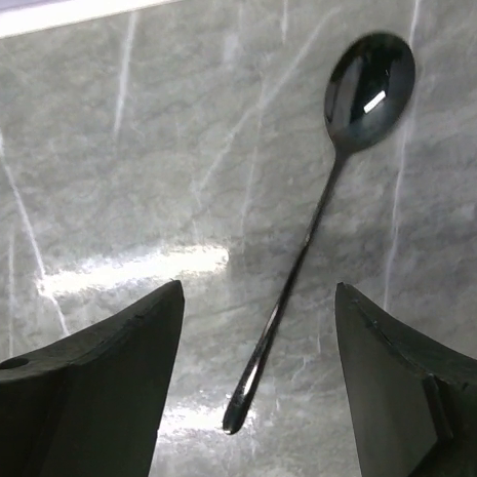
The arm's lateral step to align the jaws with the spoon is 0.050 metres right.
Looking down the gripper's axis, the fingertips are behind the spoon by 0.093 metres.
